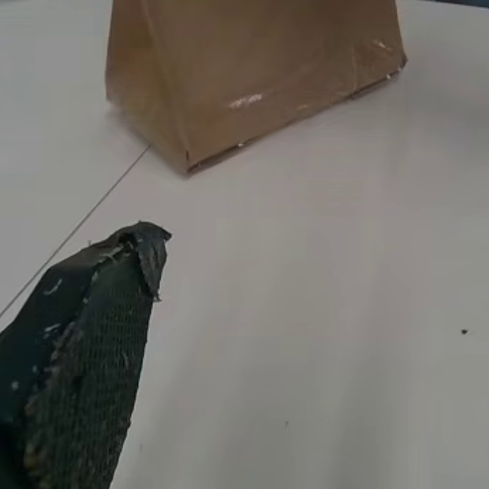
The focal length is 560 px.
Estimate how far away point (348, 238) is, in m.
0.329
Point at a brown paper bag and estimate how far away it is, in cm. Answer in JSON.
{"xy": [232, 47], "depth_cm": 35.6}
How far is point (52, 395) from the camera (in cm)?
6.1
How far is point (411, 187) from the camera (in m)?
0.363
